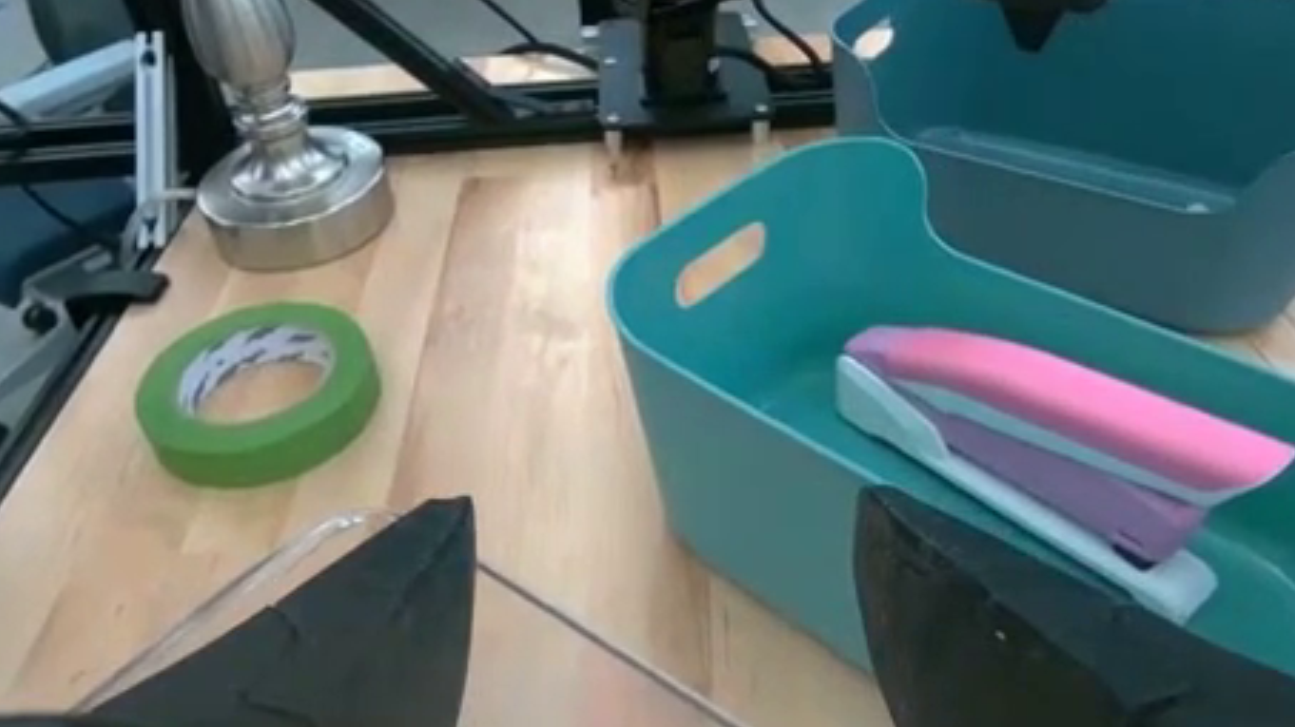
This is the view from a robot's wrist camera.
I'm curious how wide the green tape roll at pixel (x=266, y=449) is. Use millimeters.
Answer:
about 114 mm
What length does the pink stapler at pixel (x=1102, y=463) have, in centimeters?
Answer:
about 14.0 cm
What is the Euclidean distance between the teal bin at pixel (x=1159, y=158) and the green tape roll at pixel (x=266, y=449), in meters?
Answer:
about 0.555 m
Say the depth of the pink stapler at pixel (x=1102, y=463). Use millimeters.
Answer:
about 338 mm
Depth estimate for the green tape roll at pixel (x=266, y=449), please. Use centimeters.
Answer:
about 43.7 cm
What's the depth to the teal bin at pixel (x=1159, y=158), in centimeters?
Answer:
about 57.3 cm
